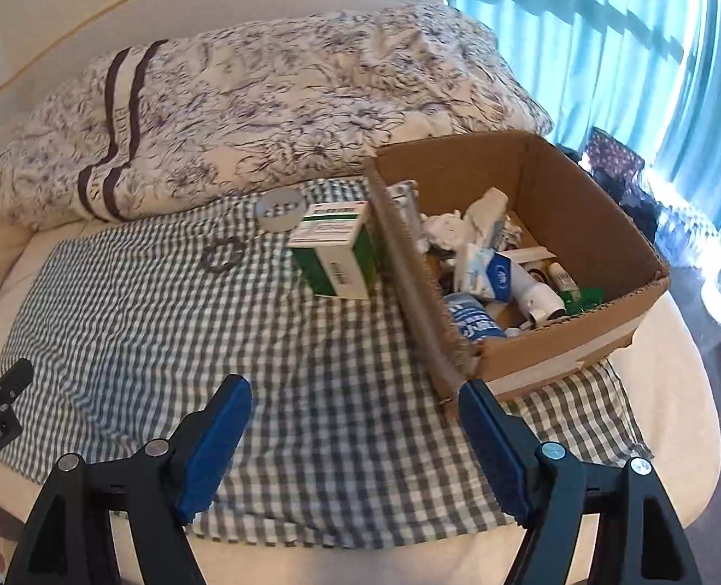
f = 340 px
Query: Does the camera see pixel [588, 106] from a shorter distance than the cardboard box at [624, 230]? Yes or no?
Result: no
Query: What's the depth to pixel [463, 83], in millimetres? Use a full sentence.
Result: The camera is separated from pixel [463, 83] by 531 millimetres.
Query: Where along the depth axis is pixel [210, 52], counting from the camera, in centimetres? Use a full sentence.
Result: The depth of pixel [210, 52] is 67.4 centimetres.
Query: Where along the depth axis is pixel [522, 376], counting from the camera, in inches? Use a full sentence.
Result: The z-distance from the camera to pixel [522, 376] is 9.5 inches.
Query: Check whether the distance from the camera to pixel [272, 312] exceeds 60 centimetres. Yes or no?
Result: no
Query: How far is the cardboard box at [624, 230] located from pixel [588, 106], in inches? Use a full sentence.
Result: From the cardboard box at [624, 230] to pixel [588, 106] it is 65.8 inches.
